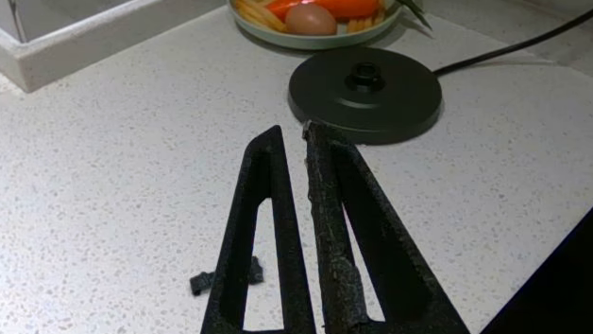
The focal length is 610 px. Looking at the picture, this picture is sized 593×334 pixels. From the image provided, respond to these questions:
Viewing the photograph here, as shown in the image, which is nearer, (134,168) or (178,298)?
(178,298)

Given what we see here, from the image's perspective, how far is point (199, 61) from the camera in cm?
62.2

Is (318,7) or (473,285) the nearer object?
(473,285)

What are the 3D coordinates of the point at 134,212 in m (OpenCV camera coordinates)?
(-0.125, 0.034, 0.460)

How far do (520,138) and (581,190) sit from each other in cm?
6.9

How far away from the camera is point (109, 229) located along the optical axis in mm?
446

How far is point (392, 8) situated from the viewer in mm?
676

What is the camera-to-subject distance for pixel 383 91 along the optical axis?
0.56 metres

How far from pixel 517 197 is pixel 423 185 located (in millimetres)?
71

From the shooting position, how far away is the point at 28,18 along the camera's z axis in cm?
55.6

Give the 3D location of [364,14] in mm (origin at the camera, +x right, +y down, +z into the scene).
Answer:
(70, -162, 652)

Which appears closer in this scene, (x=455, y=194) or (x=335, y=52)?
(x=455, y=194)

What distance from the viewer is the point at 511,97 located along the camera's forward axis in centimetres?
57.7

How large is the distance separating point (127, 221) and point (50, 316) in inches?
3.64

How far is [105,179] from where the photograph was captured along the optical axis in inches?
19.20

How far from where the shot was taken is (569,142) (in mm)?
529

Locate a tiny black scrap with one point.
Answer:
[204,282]

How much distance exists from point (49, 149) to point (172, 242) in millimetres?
163
